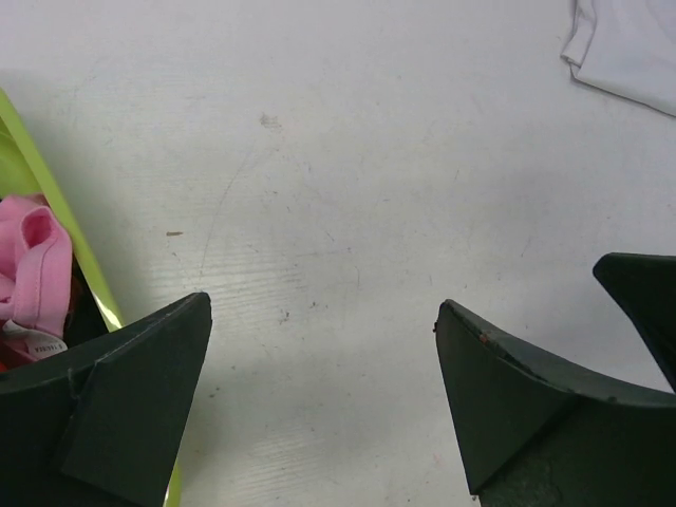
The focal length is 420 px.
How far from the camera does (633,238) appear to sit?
444 millimetres

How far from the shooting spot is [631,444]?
0.166 ft

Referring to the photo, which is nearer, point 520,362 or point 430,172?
point 520,362

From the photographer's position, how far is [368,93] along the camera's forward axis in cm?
40.2

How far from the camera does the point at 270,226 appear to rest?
35.7cm

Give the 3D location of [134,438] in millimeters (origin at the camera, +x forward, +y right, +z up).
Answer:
(95, -47, -42)

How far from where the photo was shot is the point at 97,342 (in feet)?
0.319

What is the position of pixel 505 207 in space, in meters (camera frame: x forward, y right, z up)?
(0.414, 0.170, 0.051)

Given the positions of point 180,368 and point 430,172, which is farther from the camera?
point 430,172

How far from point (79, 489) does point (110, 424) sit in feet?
0.040

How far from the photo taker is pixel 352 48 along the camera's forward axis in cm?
40.8

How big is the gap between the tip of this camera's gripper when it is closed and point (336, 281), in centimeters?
21.2

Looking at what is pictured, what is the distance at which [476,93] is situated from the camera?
1.415 feet

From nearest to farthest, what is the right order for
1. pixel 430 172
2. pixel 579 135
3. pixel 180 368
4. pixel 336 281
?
1. pixel 180 368
2. pixel 336 281
3. pixel 430 172
4. pixel 579 135

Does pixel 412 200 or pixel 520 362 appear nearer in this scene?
pixel 520 362

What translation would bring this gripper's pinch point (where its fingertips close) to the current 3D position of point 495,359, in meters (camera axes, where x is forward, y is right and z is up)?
(-0.057, 0.041, -0.006)

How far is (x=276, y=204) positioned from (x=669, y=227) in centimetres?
43.4

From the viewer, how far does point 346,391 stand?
1.134 feet

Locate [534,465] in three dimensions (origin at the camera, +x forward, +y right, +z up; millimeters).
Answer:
(74, 36, -37)

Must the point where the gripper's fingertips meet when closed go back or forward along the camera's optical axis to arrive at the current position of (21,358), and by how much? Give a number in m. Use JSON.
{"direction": "forward", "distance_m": 0.088}

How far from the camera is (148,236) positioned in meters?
0.333

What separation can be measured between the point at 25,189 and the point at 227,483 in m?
0.273

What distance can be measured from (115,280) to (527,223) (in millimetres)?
380

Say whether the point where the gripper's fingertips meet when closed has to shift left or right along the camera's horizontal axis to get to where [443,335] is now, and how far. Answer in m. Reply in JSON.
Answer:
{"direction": "right", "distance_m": 0.041}

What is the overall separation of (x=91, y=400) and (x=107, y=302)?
187mm

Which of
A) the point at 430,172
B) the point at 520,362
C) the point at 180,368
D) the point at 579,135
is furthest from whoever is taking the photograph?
the point at 579,135

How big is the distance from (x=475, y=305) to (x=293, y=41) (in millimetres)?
304
